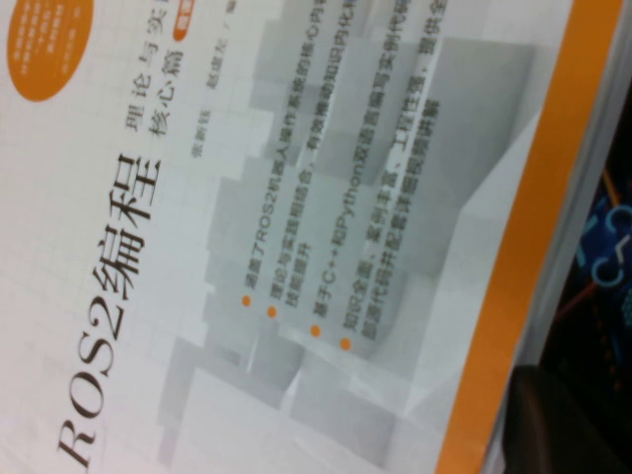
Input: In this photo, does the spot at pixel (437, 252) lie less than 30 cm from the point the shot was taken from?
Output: yes
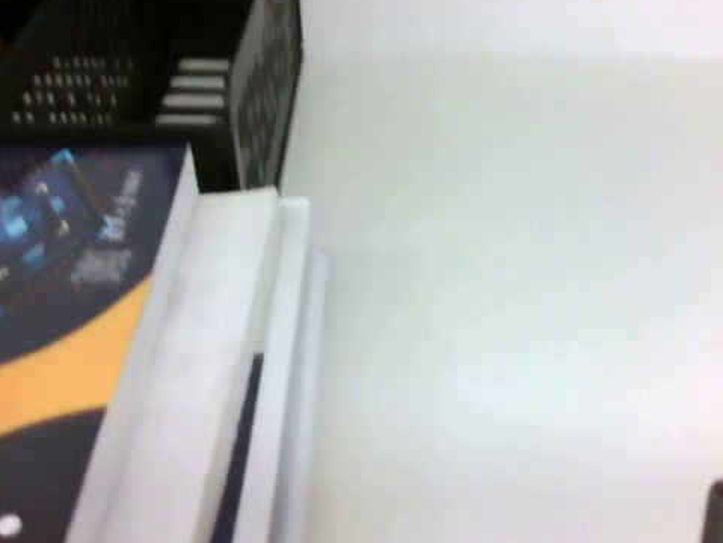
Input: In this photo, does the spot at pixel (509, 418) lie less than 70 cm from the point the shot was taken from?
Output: yes
